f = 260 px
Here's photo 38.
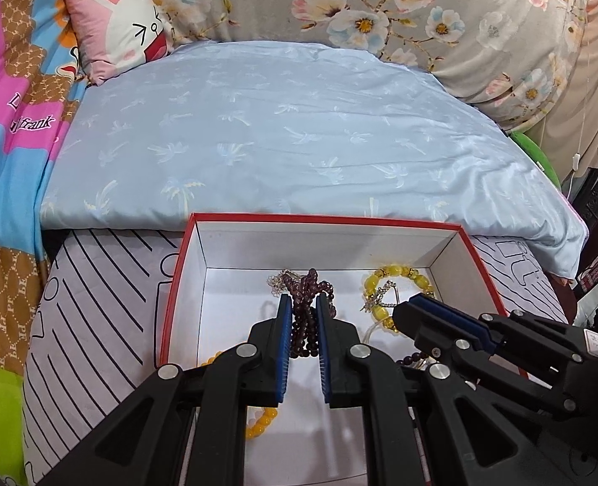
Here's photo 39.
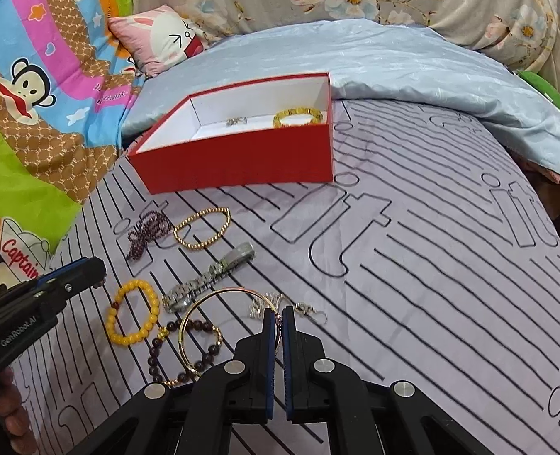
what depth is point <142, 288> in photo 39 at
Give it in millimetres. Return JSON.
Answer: {"result_mm": 212}
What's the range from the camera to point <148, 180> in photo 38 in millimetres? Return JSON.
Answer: {"result_mm": 218}
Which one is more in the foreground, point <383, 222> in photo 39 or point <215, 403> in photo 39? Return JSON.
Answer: {"result": "point <215, 403> in photo 39"}
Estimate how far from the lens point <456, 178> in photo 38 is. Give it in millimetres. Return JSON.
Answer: {"result_mm": 321}
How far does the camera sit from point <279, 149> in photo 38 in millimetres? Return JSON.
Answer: {"result_mm": 285}
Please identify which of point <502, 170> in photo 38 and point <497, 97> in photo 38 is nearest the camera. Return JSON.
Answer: {"result": "point <502, 170> in photo 38"}
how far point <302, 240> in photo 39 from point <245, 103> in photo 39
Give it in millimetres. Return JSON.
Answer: {"result_mm": 276}
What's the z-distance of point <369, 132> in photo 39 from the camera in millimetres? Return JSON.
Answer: {"result_mm": 307}
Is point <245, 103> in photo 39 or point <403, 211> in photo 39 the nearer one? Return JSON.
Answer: {"result": "point <403, 211> in photo 39"}
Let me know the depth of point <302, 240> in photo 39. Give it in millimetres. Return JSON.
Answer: {"result_mm": 215}
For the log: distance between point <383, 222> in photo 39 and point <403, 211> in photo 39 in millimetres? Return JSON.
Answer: {"result_mm": 25}
